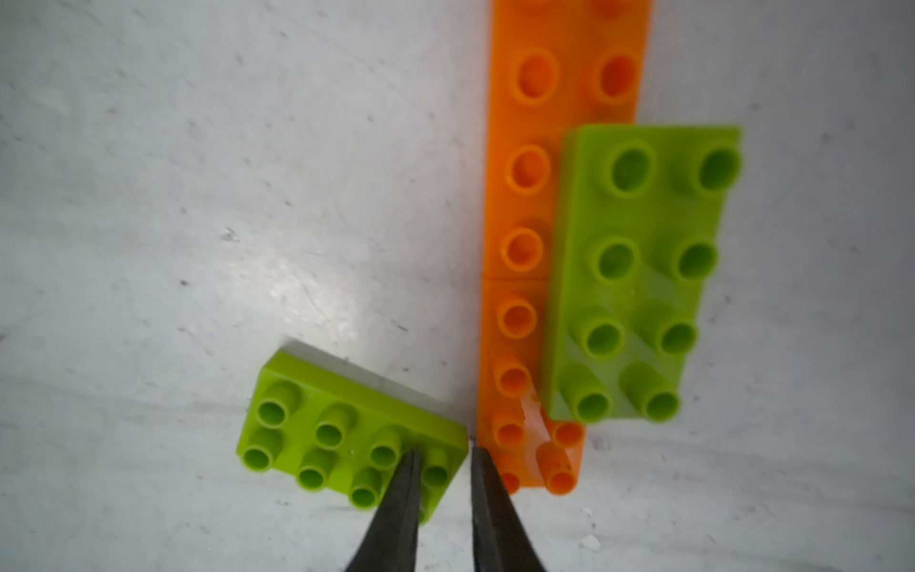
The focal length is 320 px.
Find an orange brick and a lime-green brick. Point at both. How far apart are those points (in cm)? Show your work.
Orange brick: pixel (535, 447), depth ≈ 9.3 cm
Lime-green brick: pixel (325, 430), depth ≈ 9.1 cm
Offset in the image plane ≈ 6.0 cm
Depth offset = 9.3 - 9.1 = 0.2 cm
Straight-line distance = √(offset in the image plane² + depth offset²) = √(6.0² + 0.2²) = 6.0 cm
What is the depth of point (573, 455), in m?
0.094
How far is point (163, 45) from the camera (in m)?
0.073
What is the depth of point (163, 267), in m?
0.087
